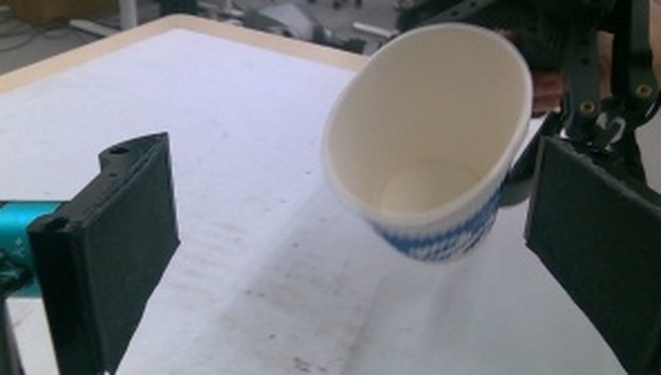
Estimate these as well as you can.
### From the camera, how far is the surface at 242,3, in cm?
296.8 cm

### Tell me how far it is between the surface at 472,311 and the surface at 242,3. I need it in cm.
302.6 cm

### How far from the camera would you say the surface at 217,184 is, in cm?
34.1 cm

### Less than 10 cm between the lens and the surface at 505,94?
Nope

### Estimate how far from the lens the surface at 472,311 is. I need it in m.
0.278 m

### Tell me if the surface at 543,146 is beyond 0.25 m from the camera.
Nope

